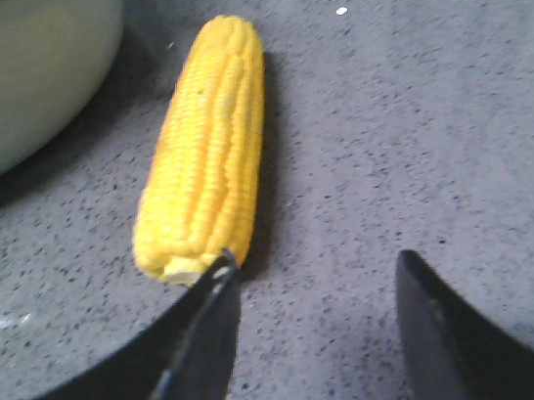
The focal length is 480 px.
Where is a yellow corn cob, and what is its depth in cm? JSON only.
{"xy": [199, 197], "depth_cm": 19.7}
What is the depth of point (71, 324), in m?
0.216
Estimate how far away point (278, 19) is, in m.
0.336
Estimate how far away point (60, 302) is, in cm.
22.2
